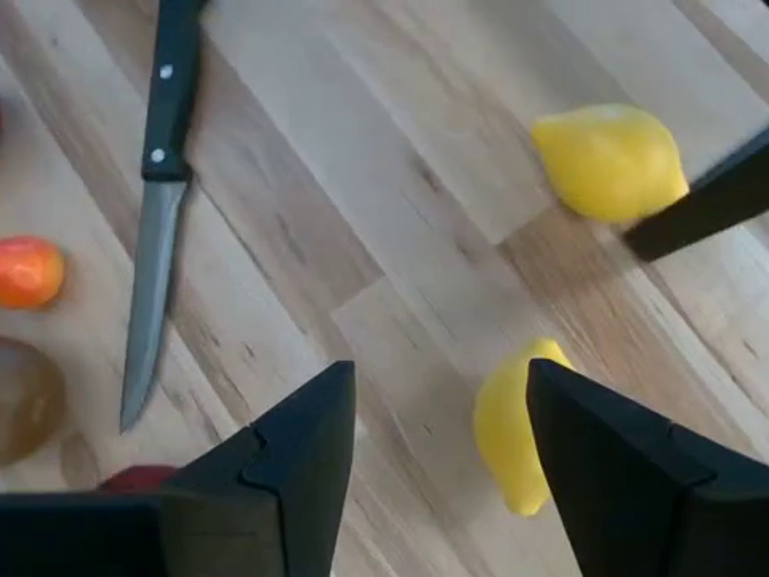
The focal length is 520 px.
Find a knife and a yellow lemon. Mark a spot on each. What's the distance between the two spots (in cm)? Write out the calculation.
Knife: pixel (175, 58), depth ≈ 23.4 cm
Yellow lemon: pixel (606, 145), depth ≈ 19.2 cm
Gap across the image ≈ 18.5 cm
Depth gap = 23.4 - 19.2 = 4.2 cm
Distance = √(gap across the image² + depth gap²) = √(18.5² + 4.2²) = 19.0 cm
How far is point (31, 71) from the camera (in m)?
0.250
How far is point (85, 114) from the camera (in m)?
0.245
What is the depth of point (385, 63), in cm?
24.0
